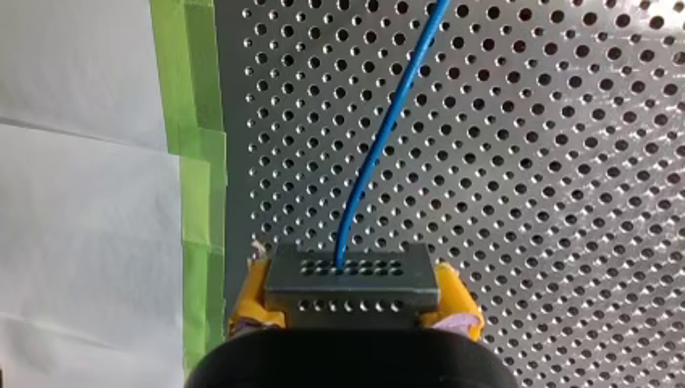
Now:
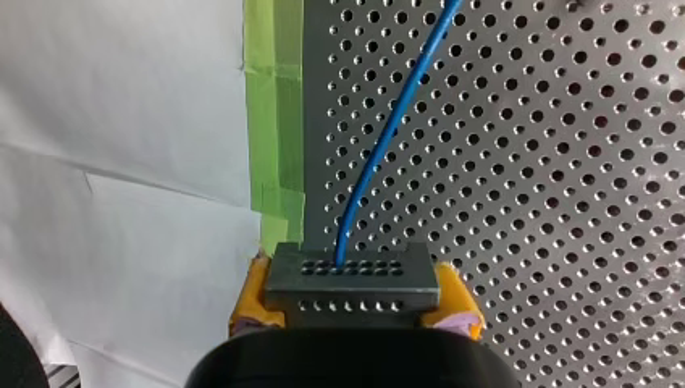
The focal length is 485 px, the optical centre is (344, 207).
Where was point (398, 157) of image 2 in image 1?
[321, 90]
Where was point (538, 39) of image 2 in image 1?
out of view
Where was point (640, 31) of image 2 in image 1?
out of view
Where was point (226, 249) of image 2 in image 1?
[145, 198]
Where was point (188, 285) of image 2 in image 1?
[106, 239]
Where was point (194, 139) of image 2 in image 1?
[98, 77]
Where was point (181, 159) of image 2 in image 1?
[85, 100]
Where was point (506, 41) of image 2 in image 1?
out of view
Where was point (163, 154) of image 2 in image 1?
[64, 95]
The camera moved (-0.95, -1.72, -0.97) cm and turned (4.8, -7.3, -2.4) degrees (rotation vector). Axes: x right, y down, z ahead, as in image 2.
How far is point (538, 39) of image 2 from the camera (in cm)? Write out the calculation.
In image 1: out of view, so can't triangulate
Depth ≈ 32.4 cm
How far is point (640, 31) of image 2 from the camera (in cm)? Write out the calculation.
In image 1: out of view, so can't triangulate
Depth ≈ 30.3 cm
